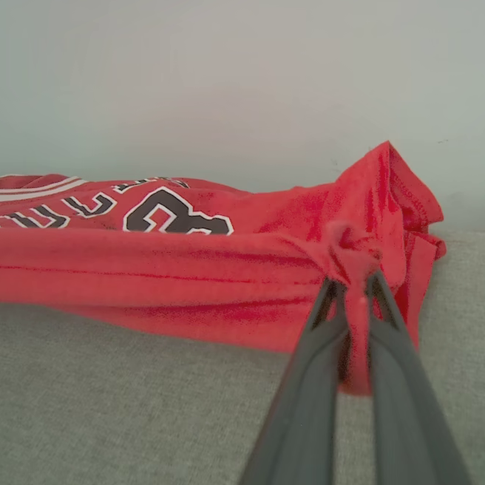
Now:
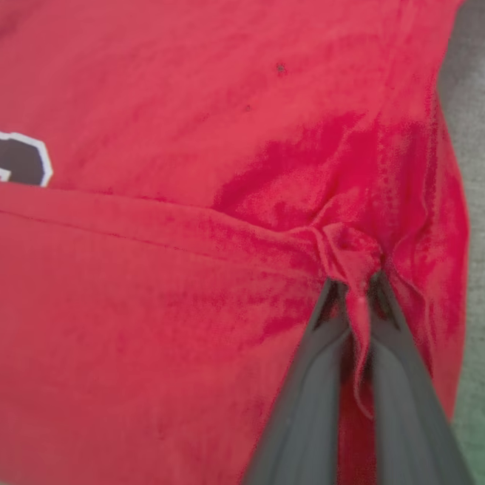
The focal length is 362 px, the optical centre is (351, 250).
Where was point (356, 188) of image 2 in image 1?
moved
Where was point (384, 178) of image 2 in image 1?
moved
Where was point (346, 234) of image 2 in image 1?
moved
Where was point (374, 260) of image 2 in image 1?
moved
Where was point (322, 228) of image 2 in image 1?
moved
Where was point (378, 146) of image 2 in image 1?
moved
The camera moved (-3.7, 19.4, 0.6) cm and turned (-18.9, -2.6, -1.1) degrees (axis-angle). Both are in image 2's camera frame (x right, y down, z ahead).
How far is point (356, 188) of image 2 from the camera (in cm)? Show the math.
In image 1: it moved, so can't triangulate
Depth by eye: about 10.4 cm
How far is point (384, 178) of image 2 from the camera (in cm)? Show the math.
In image 1: it moved, so can't triangulate
Depth by eye: about 10.1 cm
